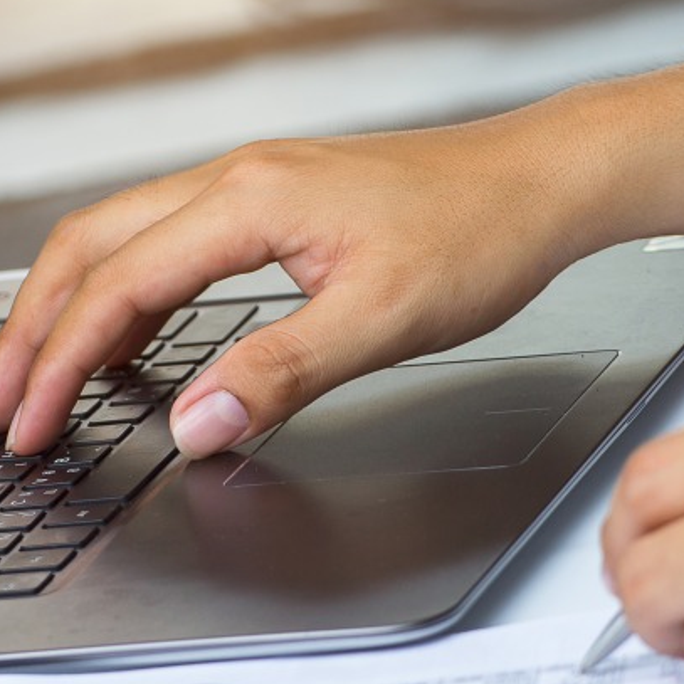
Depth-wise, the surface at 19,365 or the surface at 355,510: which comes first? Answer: surface at 355,510
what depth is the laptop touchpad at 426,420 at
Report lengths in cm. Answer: 70.1
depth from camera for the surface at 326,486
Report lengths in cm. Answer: 67.4
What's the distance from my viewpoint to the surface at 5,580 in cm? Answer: 66.3
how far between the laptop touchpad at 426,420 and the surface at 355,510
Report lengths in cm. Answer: 5.3
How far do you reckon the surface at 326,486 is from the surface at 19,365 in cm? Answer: 13.3
